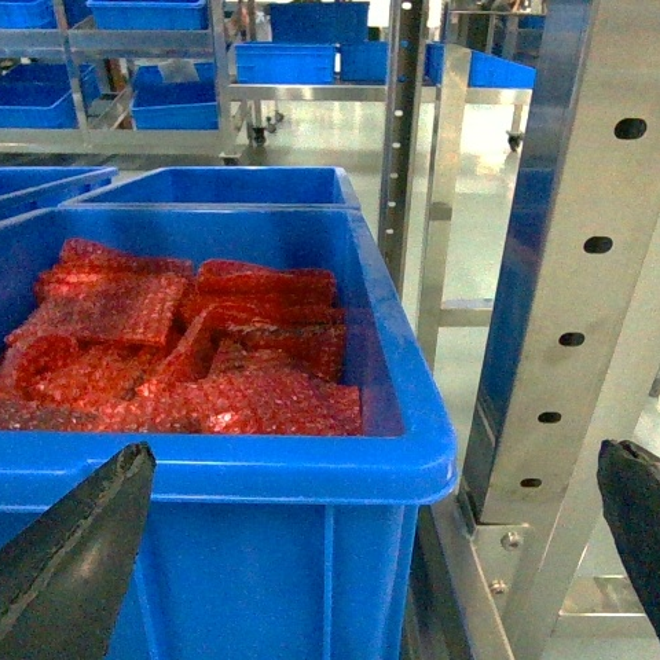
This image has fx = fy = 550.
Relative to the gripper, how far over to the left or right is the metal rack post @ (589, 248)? Right 0.107 m.
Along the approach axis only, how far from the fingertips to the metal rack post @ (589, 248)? About 0.158 m.
